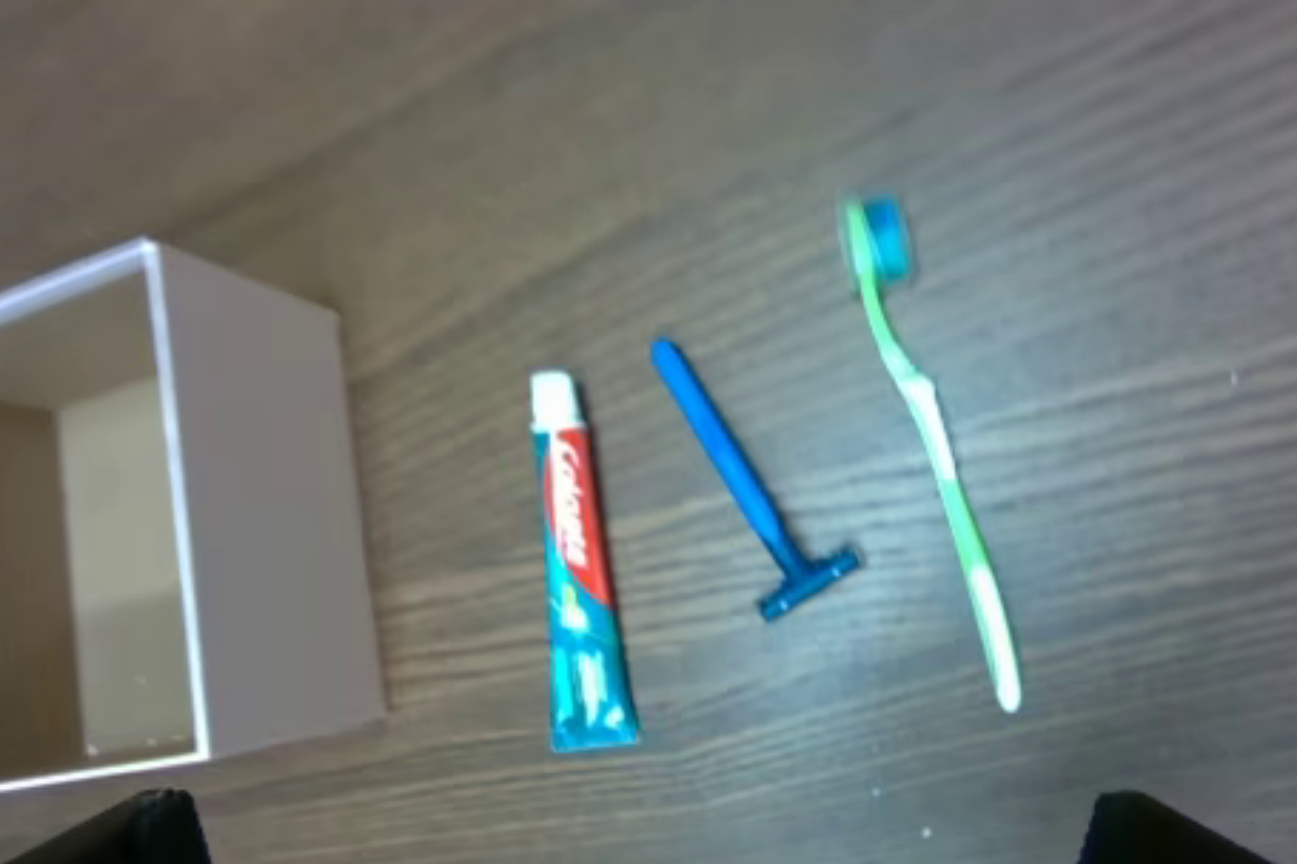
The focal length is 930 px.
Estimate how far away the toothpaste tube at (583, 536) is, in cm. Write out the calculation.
Actual size: about 13.5 cm
Opposite edges: (576, 398), (596, 745)
Size in the image = sqrt((596 - 576)^2 + (745 - 398)^2) = 348 px
Distance = focal length * actual size / size in the image = 930 * 13.5 / 348 = 36.1 cm
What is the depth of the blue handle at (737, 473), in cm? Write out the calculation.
Actual size: about 10.3 cm
Opposite edges: (657, 340), (795, 570)
Size in the image = sqrt((795 - 657)^2 + (570 - 340)^2) = 268 px
Distance = focal length * actual size / size in the image = 930 * 10.3 / 268 = 35.7 cm
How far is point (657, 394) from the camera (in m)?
0.370
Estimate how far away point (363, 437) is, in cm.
41.9
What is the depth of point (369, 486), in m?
0.416
